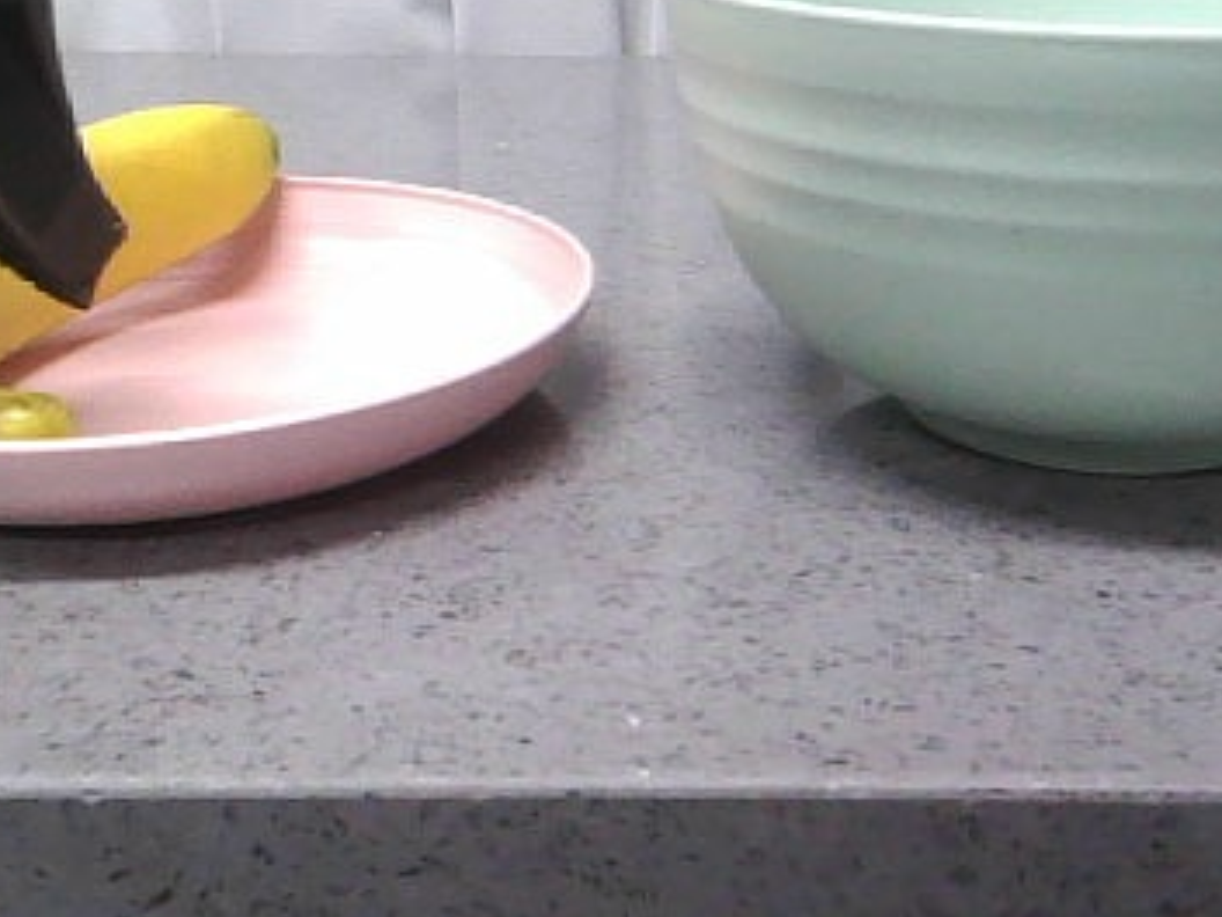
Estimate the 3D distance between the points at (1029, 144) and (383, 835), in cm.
15.1
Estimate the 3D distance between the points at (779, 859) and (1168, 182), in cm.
12.6
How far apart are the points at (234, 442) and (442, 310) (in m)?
0.15
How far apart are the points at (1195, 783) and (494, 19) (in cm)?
66.3
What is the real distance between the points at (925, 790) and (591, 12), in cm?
65.0
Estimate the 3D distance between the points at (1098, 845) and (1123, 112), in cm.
11.6
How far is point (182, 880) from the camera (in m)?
0.26
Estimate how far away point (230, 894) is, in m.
0.26
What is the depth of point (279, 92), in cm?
84.2
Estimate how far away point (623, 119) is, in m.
0.87
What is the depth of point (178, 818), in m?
0.25
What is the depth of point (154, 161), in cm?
42.2
